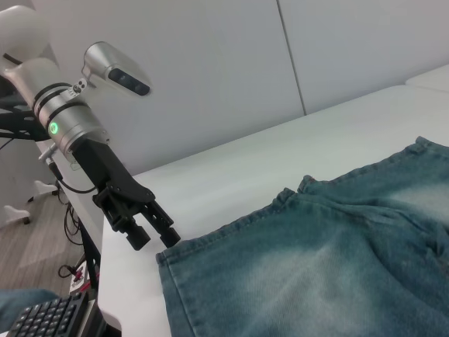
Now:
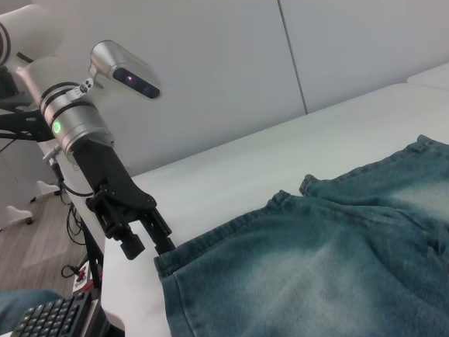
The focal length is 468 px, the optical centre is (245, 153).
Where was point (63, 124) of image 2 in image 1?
[60, 125]
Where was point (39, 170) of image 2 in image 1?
[37, 170]
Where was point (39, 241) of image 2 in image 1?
[36, 241]
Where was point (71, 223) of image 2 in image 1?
[69, 223]
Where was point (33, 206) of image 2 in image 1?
[31, 205]
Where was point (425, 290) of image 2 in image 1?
[423, 292]
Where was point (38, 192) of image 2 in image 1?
[35, 192]
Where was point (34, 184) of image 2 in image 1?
[32, 184]
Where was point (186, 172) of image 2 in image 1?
[184, 173]
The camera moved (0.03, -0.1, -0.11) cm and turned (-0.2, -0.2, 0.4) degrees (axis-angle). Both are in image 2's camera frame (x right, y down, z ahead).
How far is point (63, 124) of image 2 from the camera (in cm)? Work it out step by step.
In image 1: (60, 125)
Lens distortion: small
Without the rotation = (60, 125) rotated by (0.2, 0.2, -0.4) degrees = (62, 125)
Disparity in x = 62 - 63 = -1 px, too small to triangulate
Depth by eye ~ 53.7 cm
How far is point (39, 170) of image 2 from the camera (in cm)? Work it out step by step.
In image 1: (37, 170)
Lens distortion: small
Without the rotation = (37, 170) rotated by (0.2, 0.2, -0.4) degrees = (39, 170)
Disparity in x = 39 - 39 = 0 px, too small to triangulate
Depth by eye ~ 313.2 cm
